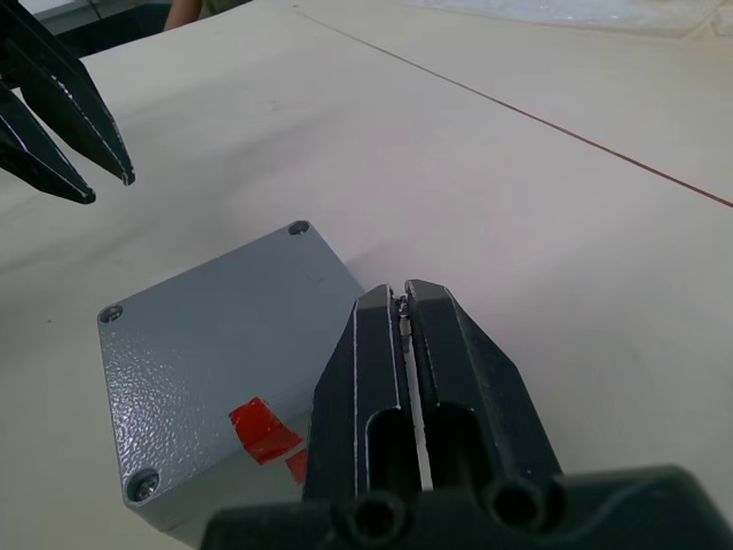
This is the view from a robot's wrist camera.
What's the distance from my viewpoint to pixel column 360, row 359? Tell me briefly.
Estimated at 0.074 meters.

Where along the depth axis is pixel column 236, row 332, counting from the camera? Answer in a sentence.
It's roughly 0.121 meters from the lens.

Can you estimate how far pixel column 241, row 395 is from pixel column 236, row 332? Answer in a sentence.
That's roughly 0.020 meters.

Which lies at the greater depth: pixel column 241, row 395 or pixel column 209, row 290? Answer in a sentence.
It would be pixel column 209, row 290.

